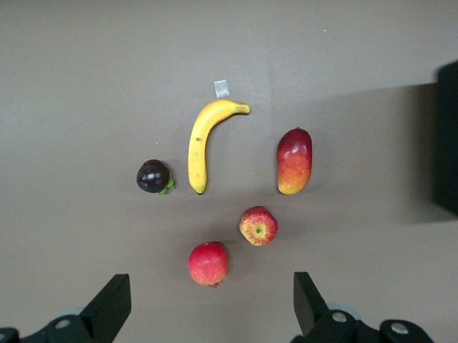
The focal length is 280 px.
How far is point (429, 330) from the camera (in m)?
0.58
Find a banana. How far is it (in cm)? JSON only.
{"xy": [202, 143], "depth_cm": 50.6}
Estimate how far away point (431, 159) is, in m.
0.53
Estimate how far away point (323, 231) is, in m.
0.56
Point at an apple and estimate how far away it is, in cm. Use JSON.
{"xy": [258, 226], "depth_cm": 50.0}
